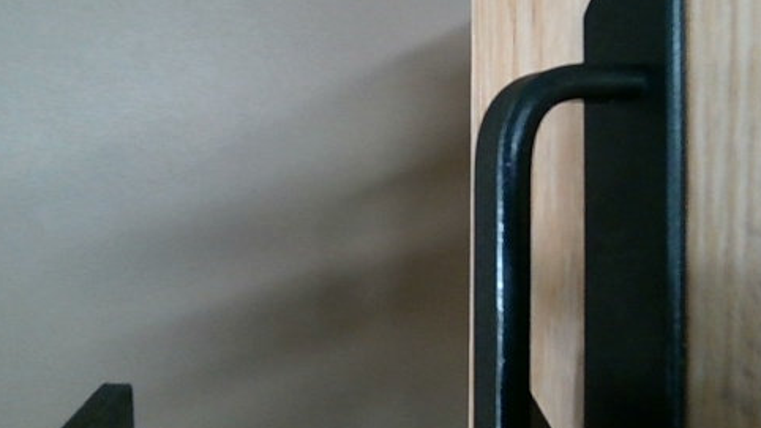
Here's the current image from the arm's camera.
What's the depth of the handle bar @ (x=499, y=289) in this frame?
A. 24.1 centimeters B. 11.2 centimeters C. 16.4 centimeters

B

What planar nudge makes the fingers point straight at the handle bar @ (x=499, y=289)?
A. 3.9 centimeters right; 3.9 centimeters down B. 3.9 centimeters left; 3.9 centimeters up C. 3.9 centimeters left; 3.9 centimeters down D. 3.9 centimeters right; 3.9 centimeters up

D

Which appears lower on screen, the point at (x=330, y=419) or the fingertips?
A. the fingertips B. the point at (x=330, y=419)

B

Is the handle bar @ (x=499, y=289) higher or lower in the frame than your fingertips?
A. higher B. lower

A

